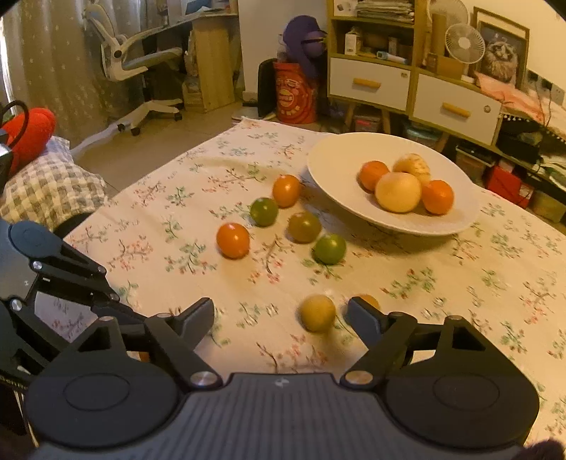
<question>From where the camera sits, does point [75, 157] lie nearer than point [408, 270]?</question>
<answer>Nope.</answer>
<question>From where the camera sits, does point [400, 257] lie nearer than point [222, 95]?</question>
<answer>Yep.</answer>
<question>From where the camera sits, does point [107, 144] lie nearer than point [293, 299]?</question>
<answer>Nope.</answer>
<question>How far is point [298, 332] located from point [75, 157], in centimeters? Round it.</question>
<answer>About 196 cm.</answer>
<question>need distance point [293, 299] to point [408, 270]
Measure in centimeters. Round it.</question>
<answer>About 11 cm.</answer>
<question>Looking at this photo, what's the depth of point [298, 332], in centimeters? Round it.</question>
<answer>About 19 cm.</answer>
<question>Based on this photo, what's the distance between point [222, 95] and point [400, 257], in centimeters? Round it.</question>
<answer>About 182 cm.</answer>
